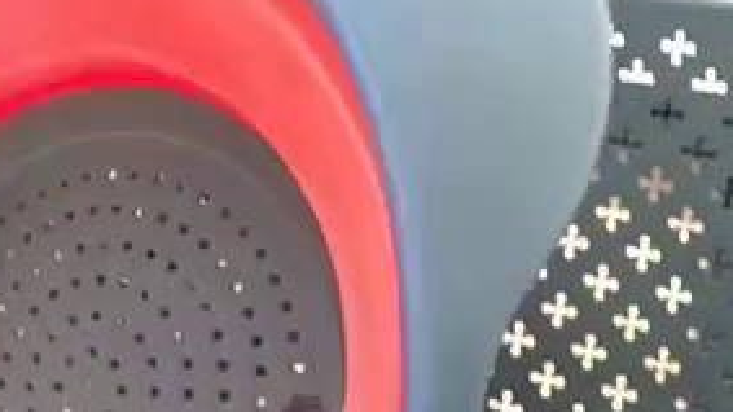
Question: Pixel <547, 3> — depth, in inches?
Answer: 3.7 inches.

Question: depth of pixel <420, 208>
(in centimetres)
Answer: 8.7 centimetres.

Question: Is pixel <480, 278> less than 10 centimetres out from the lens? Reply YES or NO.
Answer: YES.

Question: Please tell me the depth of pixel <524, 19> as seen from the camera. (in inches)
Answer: 3.7 inches.

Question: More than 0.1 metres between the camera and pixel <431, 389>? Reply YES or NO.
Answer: NO.

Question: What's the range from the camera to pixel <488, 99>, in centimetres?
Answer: 9.1 centimetres.

